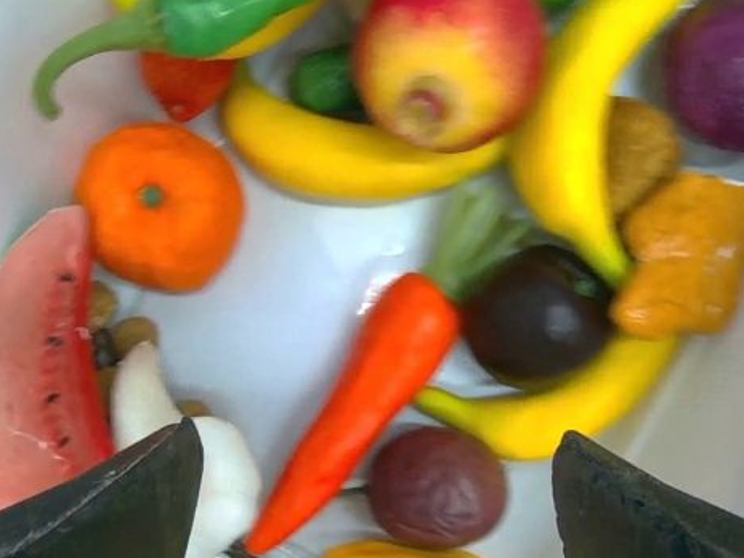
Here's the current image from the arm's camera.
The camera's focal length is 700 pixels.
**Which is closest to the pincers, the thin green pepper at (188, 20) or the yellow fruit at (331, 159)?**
The thin green pepper.

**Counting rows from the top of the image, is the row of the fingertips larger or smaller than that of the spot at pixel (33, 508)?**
Smaller.

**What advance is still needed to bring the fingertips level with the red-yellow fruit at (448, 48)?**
Around 15.5 cm.

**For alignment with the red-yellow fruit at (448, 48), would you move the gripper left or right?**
Right.

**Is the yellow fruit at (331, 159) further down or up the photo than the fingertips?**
Up.

